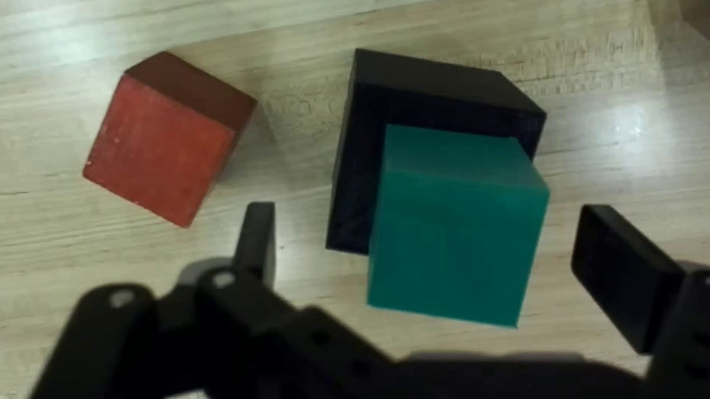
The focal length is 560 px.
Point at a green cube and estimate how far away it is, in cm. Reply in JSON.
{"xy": [464, 194], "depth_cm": 15.0}
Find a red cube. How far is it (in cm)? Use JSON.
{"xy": [175, 119], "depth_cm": 22.1}
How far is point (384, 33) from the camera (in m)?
0.250
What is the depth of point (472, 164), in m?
0.163
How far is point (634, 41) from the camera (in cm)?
24.2
